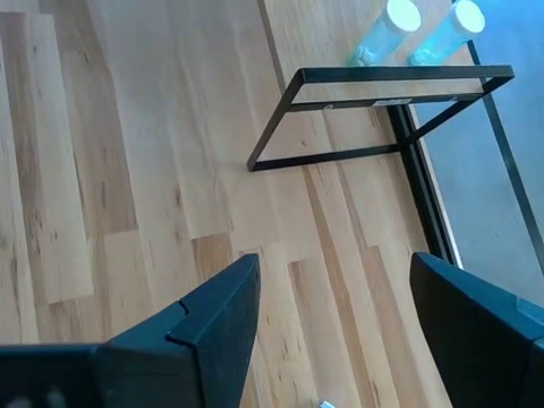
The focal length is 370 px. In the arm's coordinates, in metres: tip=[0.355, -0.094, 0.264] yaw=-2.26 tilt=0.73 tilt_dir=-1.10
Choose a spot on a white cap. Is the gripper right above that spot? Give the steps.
White cap: pixel (466, 16)
Going straight down, the gripper lands at: (223, 299)
Offset right in the image ≈ 0.130 m
Offset up in the image ≈ 0.189 m
Image right, in the arm's axes = (cos(yaw), sin(yaw)) = (cos(-2.26), sin(-2.26)) = (-0.636, -0.772)
Image up, in the arm's axes = (-sin(yaw), cos(yaw)) = (0.772, -0.636)
Move = offset right × image right + offset up × image up = 0.130 × (-0.636, -0.772) + 0.189 × (0.772, -0.636) = (0.063, -0.221) m
New position = tip + move = (0.355, -0.094) + (0.063, -0.221) = (0.418, -0.315) m
Length of the move = √(0.063² + (-0.221)²) = 0.230 m
Lined up (within 0.02 m)? 0.230 ≥ 0.02, so no
